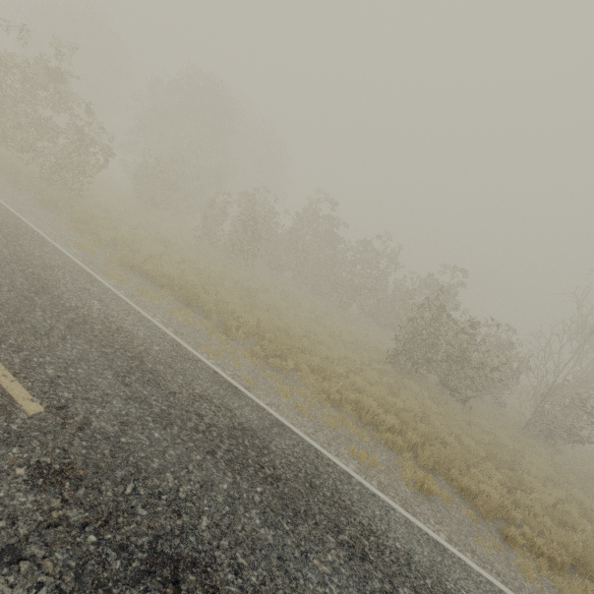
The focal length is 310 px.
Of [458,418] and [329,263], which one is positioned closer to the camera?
[458,418]

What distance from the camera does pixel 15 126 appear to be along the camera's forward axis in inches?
538

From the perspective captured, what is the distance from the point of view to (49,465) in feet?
11.0

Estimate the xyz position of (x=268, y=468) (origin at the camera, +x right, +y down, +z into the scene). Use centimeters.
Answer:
(-45, 273, 502)

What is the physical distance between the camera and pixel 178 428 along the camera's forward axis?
480cm

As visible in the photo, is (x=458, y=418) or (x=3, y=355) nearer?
(x=3, y=355)

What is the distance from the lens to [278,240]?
25.3m

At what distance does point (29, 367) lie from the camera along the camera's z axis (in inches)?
174

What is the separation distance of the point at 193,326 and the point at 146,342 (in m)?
2.43

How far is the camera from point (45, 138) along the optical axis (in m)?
13.9

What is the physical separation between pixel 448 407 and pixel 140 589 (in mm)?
13369

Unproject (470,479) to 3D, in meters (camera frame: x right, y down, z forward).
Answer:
(4.61, 4.85, 8.40)

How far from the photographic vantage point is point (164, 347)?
6.86 meters

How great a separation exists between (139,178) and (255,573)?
25028 millimetres

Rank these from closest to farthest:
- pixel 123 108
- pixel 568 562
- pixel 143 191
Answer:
pixel 568 562, pixel 143 191, pixel 123 108

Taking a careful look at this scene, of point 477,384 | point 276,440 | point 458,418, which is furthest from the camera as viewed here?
point 477,384

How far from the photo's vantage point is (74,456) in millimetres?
3582

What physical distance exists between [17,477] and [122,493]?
990mm

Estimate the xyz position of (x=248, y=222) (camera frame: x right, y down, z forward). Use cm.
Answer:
(-308, -470, 1986)

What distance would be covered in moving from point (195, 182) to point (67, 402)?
937 inches

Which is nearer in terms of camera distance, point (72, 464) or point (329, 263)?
point (72, 464)

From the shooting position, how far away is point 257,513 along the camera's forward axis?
412cm

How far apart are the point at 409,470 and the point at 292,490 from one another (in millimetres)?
4095
